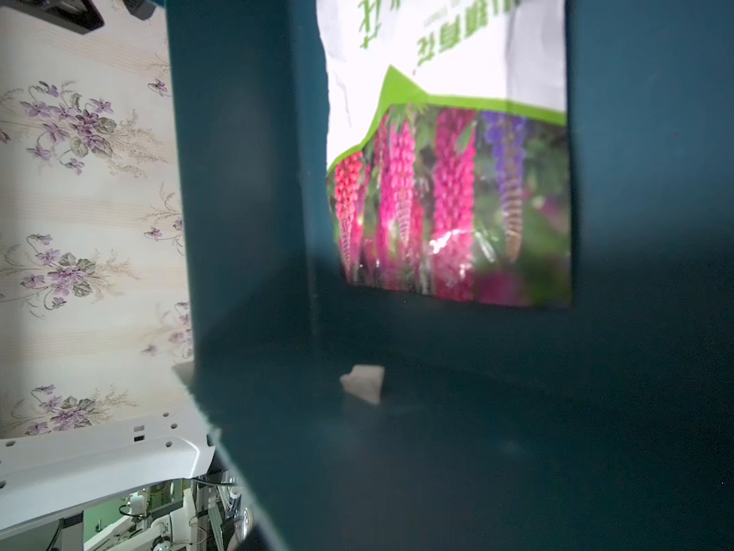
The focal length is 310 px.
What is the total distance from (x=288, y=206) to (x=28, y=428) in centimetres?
68.4

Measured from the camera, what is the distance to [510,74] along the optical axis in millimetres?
67

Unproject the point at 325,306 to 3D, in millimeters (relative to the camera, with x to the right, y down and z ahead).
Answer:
(-20, 15, 158)

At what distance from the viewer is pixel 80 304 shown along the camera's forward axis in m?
0.540

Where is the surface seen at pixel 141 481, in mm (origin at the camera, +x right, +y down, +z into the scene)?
(-224, 193, 327)

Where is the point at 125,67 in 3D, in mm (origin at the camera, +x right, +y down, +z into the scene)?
(-382, -307, 518)

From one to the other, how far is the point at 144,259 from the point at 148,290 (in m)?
0.053

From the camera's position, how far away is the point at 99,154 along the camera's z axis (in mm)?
517

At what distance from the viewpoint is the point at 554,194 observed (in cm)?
6.5

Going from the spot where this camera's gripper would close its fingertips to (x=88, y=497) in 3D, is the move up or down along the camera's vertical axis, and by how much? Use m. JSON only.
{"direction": "down", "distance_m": 0.139}

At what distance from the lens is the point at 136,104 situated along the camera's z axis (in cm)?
53.2

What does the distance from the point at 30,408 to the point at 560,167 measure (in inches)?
30.60

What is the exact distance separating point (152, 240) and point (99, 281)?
9.8 centimetres

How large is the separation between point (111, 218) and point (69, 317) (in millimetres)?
163

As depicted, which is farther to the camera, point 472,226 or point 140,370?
point 140,370

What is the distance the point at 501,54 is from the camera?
0.068 m

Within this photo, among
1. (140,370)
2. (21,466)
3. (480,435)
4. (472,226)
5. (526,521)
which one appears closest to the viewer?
(526,521)

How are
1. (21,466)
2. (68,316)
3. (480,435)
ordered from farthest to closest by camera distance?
(68,316) → (21,466) → (480,435)

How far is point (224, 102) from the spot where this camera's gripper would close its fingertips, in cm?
14.7

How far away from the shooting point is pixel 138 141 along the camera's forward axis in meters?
0.540

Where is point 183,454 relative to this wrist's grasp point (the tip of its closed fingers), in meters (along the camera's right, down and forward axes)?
(-0.201, 0.128, 0.249)

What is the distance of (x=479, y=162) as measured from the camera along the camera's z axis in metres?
0.076

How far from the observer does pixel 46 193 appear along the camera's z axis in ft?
1.613

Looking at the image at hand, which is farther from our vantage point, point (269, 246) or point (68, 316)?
point (68, 316)

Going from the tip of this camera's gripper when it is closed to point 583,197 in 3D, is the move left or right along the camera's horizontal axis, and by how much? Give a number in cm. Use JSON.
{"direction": "right", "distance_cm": 3.8}

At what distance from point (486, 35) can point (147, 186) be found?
2.090ft

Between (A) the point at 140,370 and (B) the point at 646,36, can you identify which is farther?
(A) the point at 140,370
